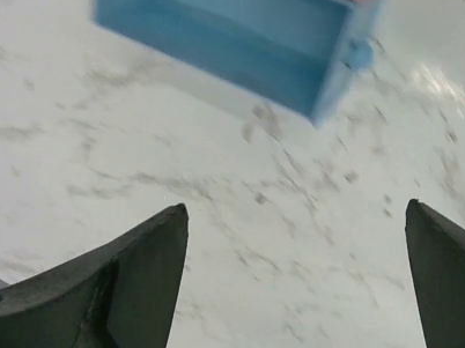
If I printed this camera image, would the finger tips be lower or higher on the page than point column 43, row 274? higher
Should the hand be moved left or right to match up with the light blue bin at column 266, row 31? left
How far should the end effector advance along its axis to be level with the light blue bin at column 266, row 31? 201 mm
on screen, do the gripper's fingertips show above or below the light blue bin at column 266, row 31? below
